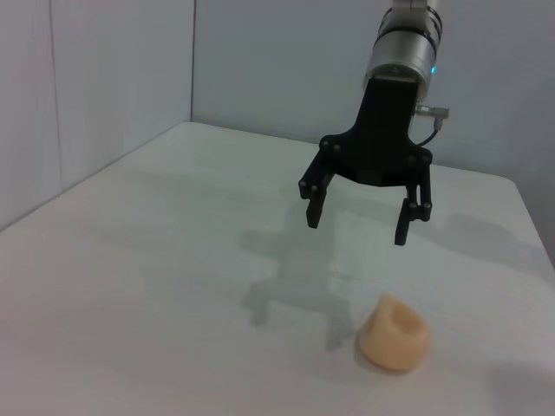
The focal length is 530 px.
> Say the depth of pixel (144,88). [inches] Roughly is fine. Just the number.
31
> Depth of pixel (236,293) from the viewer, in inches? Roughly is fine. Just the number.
20
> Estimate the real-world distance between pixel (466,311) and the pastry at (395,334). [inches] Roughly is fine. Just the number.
6
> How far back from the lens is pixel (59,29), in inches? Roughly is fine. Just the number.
22
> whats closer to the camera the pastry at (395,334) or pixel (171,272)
pastry at (395,334)
